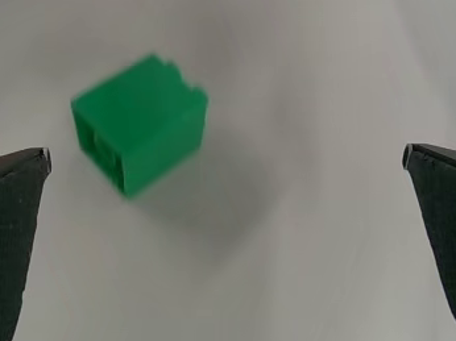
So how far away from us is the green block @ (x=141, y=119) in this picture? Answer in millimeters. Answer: 170 mm
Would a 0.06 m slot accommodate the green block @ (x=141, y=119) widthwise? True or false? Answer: True
